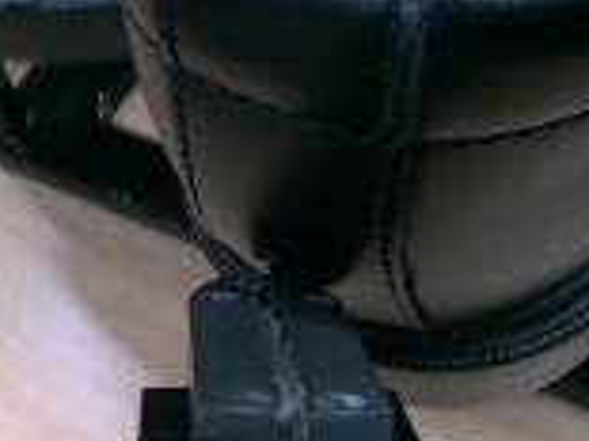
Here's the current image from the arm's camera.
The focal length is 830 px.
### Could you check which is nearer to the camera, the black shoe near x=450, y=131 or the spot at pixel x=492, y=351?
The black shoe near x=450, y=131

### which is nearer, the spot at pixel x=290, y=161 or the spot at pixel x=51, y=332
The spot at pixel x=290, y=161

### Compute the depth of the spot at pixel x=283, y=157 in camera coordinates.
3.3 inches

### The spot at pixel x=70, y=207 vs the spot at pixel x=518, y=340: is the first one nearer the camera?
No

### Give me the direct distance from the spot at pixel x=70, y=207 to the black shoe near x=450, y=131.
9.8 inches

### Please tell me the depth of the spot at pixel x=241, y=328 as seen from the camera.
3.6 inches

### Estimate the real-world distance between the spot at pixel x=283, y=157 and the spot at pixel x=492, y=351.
1.9 inches

